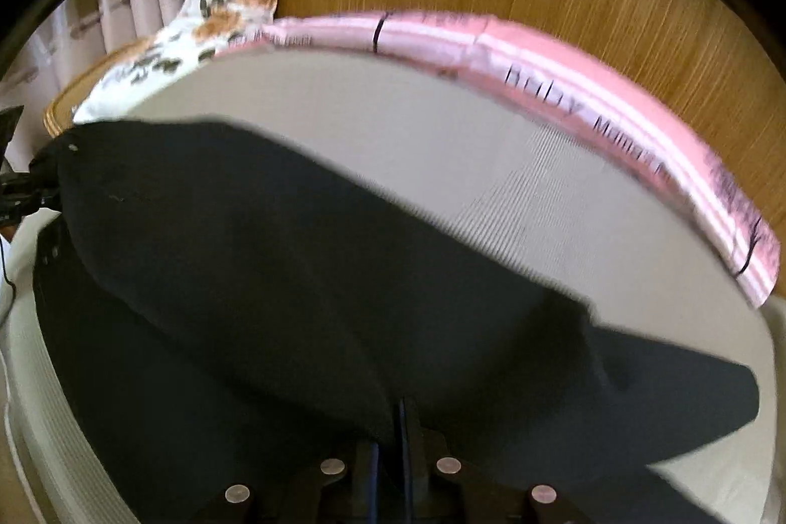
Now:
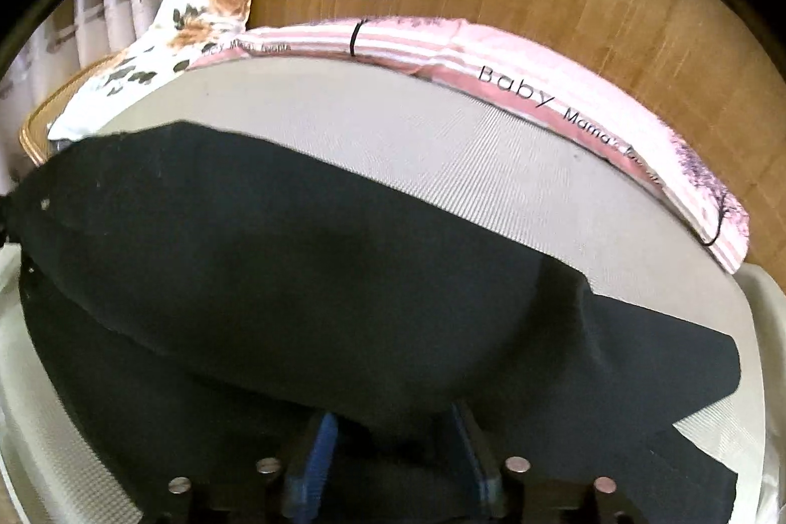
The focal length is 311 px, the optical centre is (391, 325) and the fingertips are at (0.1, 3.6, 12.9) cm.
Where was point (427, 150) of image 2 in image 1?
[440, 160]
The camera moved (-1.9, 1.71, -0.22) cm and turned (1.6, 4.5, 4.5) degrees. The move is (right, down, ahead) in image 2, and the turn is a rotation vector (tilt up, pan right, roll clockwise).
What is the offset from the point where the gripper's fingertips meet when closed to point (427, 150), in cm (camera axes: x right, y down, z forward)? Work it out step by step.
Same point in image 1: (440, 160)
Lens distortion: noticeable, but triangulation still works here
Without the rotation = (440, 160) rotated by (-1.6, -4.5, -4.5) degrees = (402, 170)
Shift in x = 402 − 427 = -25 px
Pixels from centre = 402 − 391 = 11 px
Depth = (focal length × move right − pixels from centre × move ahead) ÷ shift = (311 × (-1.9) − 11 × (-0.22)) ÷ (-25) = (-590.9 − (-2.42)) ÷ (-25) = -588.48 ÷ (-25) = 23.5 cm
Right of the camera ≈ 3.1 cm
Down from the camera ≈ -15.0 cm
Offset = (right, down, depth) − fingertips = (3.1, -15.0, 23.5) − (0.1, 3.6, 12.9) = (3.0, -18.6, 10.6) cm
Would the fingertips close on that exact spot? no
